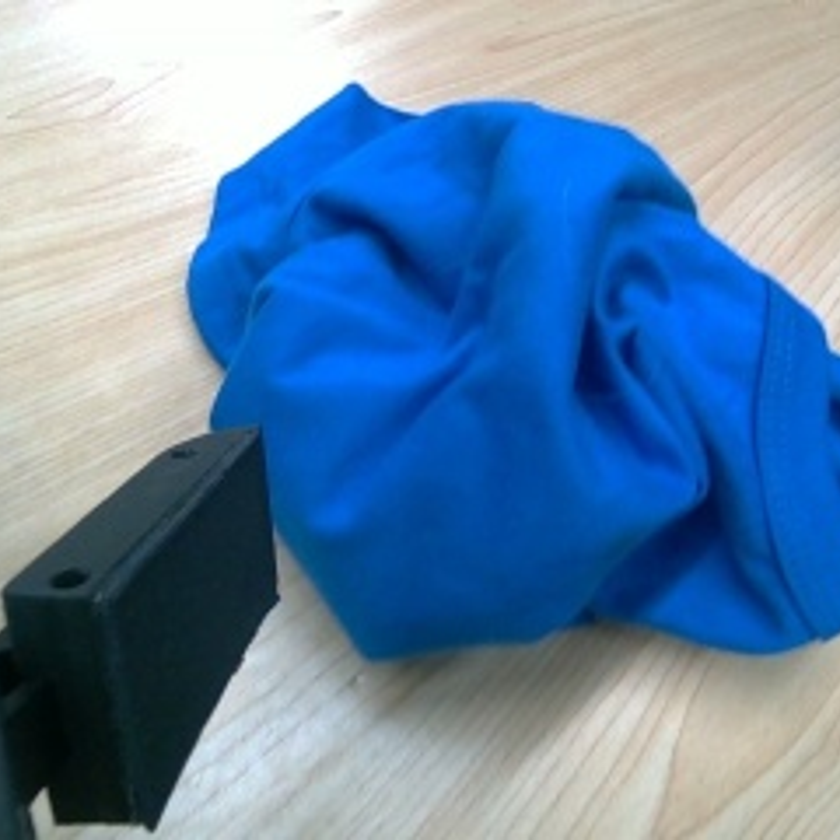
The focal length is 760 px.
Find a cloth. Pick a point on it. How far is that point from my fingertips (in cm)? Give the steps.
Where the fingertips would meet: at (562, 470), depth ~ 11.4 cm
Cloth: at (526, 383), depth ~ 12.4 cm
Forward = object depth - fingertip depth = 12.4 - 11.4 = 1.0 cm
Right of the fingertips ~ -0.5 cm
Down from the fingertips ~ -1.4 cm
Straight-line distance = sqrt(forward**2 + right**2 + down**2) = sqrt(1.0**2 + (-0.5)**2 + (-1.4)**2) = 1.8 cm
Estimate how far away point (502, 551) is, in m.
0.127
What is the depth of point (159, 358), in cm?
20.1
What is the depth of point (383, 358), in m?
0.152
